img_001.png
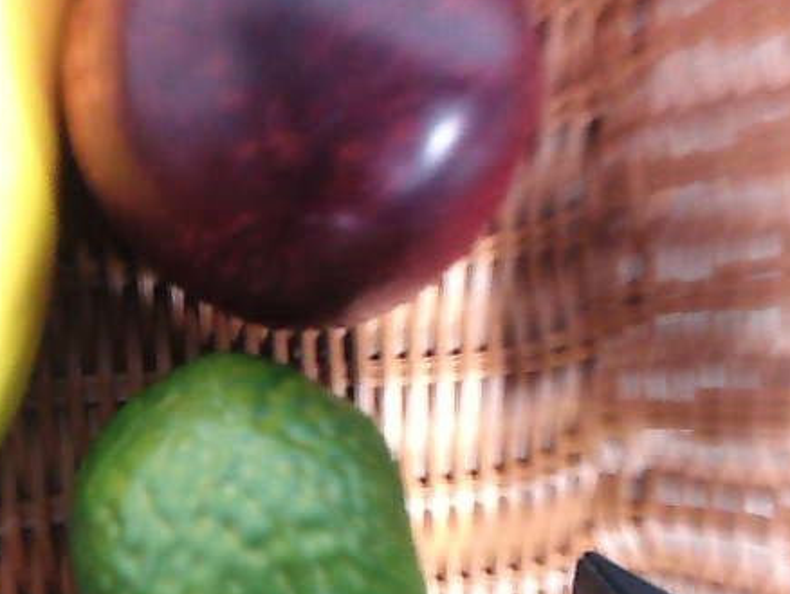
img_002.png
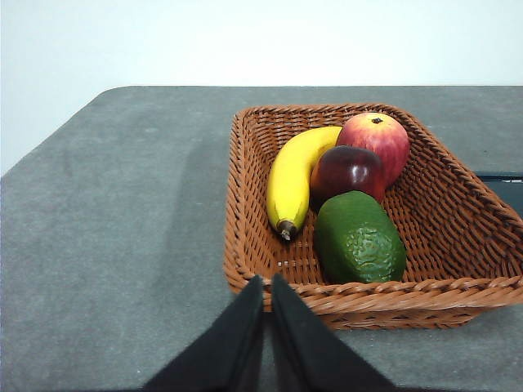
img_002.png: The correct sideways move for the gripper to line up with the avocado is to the right.
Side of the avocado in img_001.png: left.
